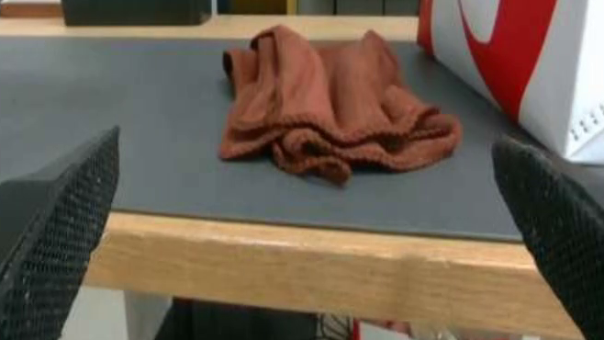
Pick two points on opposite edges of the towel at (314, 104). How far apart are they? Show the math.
Real size ≈ 12.6 cm
Edge pixels: (235, 100), (438, 112)
Apparent size = √((438 − 235)² + (112 − 100)²) = 203 px
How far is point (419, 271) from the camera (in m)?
0.168
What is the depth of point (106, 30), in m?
0.695
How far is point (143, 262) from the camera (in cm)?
18.8
